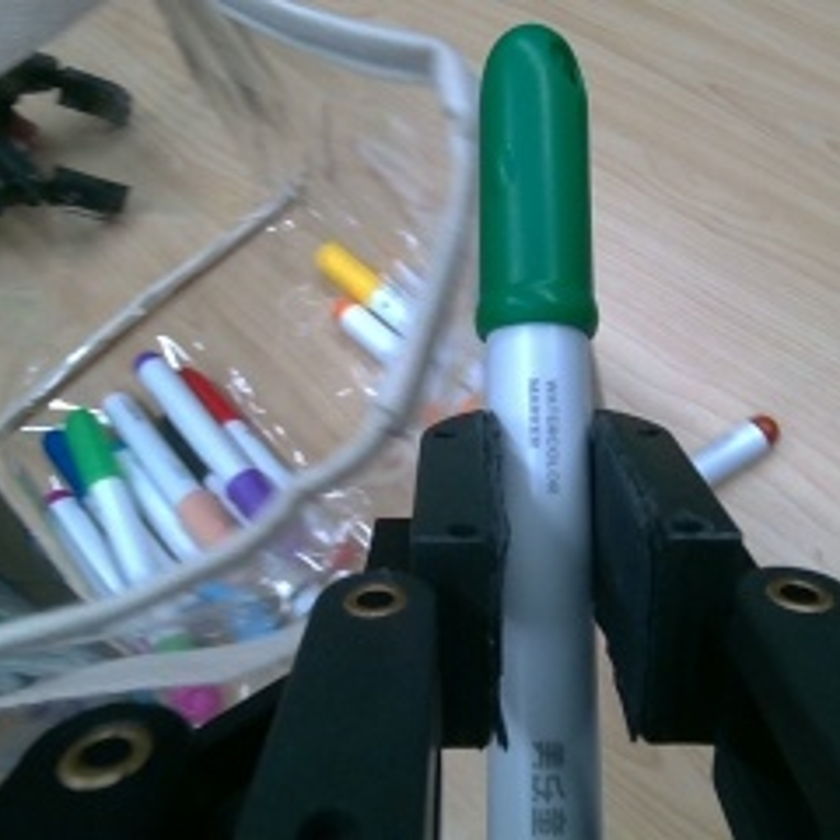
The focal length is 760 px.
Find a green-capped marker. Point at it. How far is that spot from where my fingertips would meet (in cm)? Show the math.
Where the fingertips would meet: at (534, 478), depth ≈ 11.2 cm
Green-capped marker: at (533, 103), depth ≈ 11.8 cm
Ahead = object depth - fingertip depth = 11.8 - 11.2 = 0.6 cm
Right of the fingertips ≈ 0.0 cm
Down from the fingertips ≈ -5.8 cm
Total distance = √(ahead² + right² + down²) = √(0.6² + 0.0² + (-5.8)²) = 5.8 cm
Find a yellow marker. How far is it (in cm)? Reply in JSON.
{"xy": [337, 264], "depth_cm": 37.9}
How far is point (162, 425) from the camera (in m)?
0.35
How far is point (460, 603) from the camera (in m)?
0.07
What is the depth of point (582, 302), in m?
0.11
